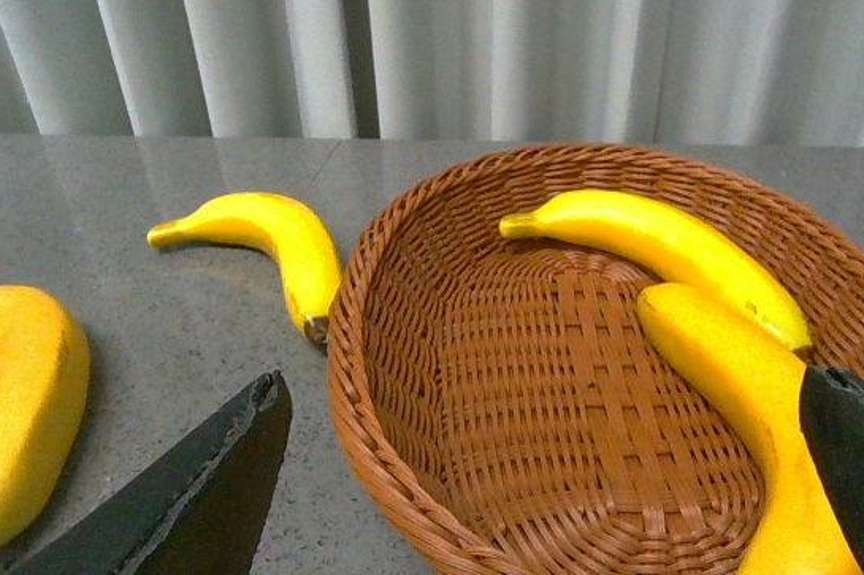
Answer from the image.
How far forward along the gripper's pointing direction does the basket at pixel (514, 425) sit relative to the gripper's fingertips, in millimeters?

130 mm

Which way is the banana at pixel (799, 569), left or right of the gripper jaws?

right

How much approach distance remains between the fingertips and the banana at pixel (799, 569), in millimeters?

35 mm

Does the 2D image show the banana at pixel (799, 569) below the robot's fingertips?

yes

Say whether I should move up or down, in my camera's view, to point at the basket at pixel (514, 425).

down

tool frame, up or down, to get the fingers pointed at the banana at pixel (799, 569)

down

